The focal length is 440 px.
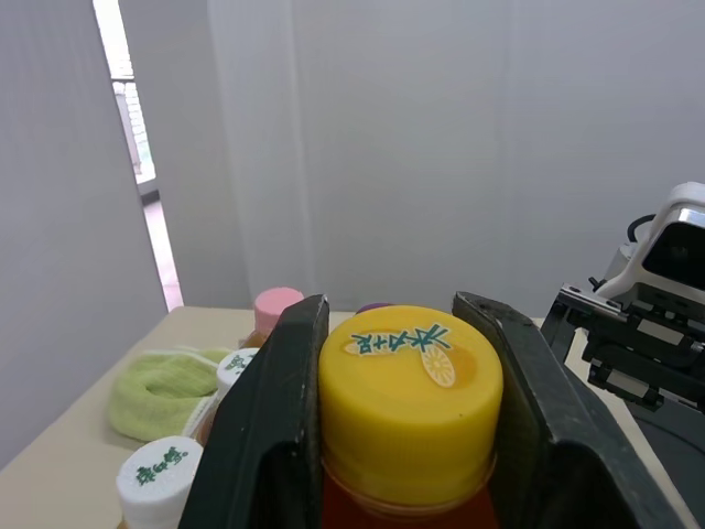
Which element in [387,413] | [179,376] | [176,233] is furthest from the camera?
[176,233]

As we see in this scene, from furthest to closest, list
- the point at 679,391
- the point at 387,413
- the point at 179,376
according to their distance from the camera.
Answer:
1. the point at 179,376
2. the point at 679,391
3. the point at 387,413

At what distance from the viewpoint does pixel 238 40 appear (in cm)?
86.5

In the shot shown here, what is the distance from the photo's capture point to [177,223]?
95.2 cm

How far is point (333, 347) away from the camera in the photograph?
0.244ft

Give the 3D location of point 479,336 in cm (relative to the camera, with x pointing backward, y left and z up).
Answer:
(-7.6, -2.2, -1.3)

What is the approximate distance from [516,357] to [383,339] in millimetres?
22

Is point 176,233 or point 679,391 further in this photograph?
point 176,233

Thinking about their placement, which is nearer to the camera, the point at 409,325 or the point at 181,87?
the point at 409,325

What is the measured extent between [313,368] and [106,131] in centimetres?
92.6

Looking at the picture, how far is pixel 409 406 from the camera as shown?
0.063 m

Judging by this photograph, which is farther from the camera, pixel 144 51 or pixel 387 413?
pixel 144 51

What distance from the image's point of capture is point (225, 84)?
84.2cm

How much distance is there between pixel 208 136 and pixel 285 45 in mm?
332

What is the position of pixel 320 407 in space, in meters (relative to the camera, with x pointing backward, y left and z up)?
(-0.070, 0.005, -0.023)

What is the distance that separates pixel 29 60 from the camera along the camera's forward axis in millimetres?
669

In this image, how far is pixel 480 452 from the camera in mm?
66

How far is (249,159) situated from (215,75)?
177 millimetres

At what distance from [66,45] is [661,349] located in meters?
0.929

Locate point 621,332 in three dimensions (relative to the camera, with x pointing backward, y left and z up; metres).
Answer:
(-0.202, -0.127, -0.032)

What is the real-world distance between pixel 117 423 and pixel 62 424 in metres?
0.089

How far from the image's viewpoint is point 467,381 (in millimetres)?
67

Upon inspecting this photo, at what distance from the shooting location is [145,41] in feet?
2.723
